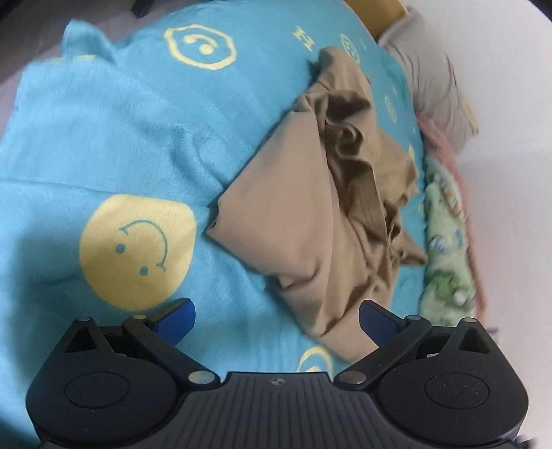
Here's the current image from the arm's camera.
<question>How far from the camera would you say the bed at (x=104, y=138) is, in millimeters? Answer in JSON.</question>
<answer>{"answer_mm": 118}</answer>
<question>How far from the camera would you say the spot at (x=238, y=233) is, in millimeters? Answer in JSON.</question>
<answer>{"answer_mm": 161}</answer>
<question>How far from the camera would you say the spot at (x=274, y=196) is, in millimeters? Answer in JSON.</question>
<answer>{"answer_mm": 183}</answer>
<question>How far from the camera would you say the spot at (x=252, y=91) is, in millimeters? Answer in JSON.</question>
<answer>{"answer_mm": 209}</answer>
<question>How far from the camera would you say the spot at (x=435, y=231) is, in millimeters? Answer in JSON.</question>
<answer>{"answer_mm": 656}</answer>
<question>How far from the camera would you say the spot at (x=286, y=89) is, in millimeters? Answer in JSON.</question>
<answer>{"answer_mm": 246}</answer>
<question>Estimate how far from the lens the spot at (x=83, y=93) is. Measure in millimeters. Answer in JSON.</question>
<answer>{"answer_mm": 104}</answer>
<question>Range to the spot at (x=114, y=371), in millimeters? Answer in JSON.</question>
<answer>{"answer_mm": 54}</answer>
